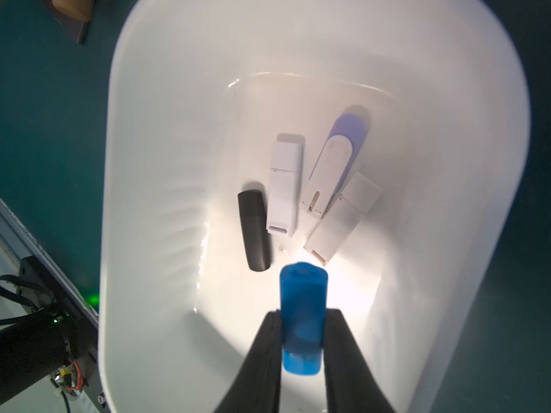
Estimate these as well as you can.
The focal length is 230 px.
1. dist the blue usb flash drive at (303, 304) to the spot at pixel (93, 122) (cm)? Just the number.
25.4
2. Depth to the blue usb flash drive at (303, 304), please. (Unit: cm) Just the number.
8.3
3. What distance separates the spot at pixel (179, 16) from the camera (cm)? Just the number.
10.8
